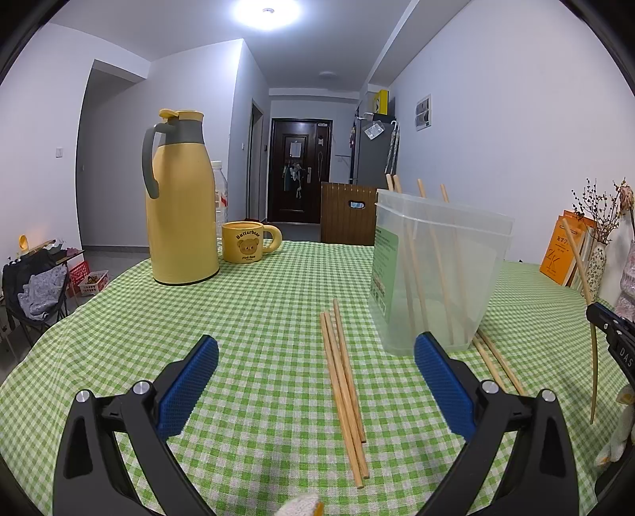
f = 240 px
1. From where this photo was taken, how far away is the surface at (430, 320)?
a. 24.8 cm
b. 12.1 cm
a
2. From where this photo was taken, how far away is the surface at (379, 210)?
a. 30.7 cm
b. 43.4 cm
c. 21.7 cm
a
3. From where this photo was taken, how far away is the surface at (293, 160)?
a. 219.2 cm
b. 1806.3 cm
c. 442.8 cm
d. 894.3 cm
c
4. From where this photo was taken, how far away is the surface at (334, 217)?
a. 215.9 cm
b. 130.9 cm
b
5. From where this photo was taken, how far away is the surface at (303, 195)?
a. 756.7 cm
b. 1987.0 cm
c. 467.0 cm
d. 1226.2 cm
c
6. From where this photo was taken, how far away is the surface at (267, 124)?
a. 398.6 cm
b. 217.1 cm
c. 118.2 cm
a
